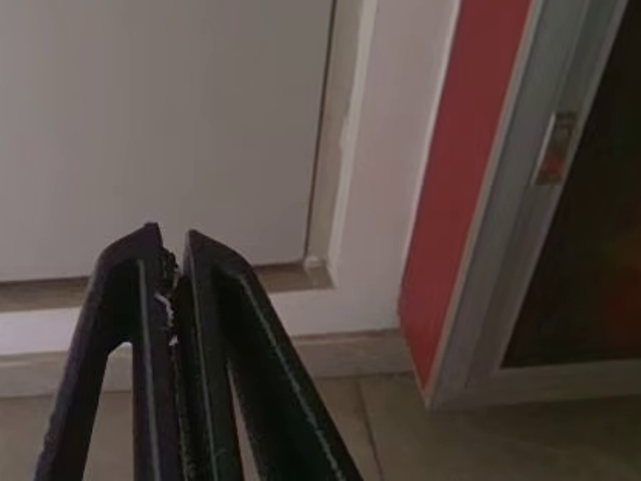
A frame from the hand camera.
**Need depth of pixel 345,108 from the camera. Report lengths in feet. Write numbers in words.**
Four feet.

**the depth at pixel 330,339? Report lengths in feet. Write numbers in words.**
Five feet.

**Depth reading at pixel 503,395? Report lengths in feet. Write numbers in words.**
Four feet.

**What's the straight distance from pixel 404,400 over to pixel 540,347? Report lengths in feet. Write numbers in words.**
One foot.

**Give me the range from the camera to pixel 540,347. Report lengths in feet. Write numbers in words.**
Four feet.

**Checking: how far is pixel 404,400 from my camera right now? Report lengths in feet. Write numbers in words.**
Five feet.

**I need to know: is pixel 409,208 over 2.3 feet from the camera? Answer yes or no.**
Yes.

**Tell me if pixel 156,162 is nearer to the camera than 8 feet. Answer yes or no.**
Yes.

